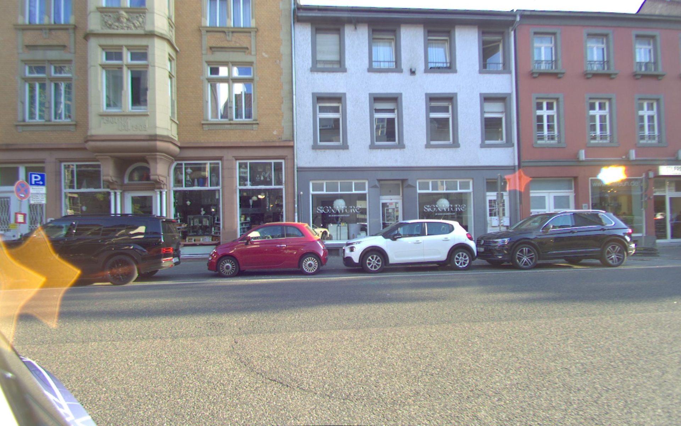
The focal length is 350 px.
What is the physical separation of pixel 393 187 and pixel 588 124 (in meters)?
8.80

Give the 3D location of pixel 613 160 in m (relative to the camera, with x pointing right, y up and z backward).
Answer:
(11.90, 2.13, -15.14)

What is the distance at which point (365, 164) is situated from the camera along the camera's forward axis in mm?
14332

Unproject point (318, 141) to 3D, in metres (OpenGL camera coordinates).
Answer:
(-0.68, 2.80, -14.47)

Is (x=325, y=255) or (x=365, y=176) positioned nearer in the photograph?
(x=325, y=255)

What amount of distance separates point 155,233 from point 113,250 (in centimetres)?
101

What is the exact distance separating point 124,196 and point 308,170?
708 cm

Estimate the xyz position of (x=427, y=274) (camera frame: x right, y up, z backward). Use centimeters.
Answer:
(249, -164, -957)

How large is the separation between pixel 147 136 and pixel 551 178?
16.1m

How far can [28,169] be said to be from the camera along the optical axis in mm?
13609

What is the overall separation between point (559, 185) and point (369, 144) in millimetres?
8471

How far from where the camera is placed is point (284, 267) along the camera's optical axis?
984cm

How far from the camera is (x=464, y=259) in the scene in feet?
33.1

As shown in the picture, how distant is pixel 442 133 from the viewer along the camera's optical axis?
16.6m

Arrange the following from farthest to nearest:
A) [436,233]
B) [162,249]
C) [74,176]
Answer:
[74,176] > [436,233] > [162,249]

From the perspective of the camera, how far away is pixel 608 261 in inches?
400

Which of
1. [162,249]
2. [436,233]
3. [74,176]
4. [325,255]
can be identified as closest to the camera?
[162,249]

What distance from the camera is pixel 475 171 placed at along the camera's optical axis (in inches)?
578

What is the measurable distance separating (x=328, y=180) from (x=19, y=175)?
467 inches

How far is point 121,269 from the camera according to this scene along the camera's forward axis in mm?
8758

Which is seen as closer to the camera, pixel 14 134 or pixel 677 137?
pixel 14 134

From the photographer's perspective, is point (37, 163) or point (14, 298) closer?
point (14, 298)

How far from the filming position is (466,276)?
29.6 ft
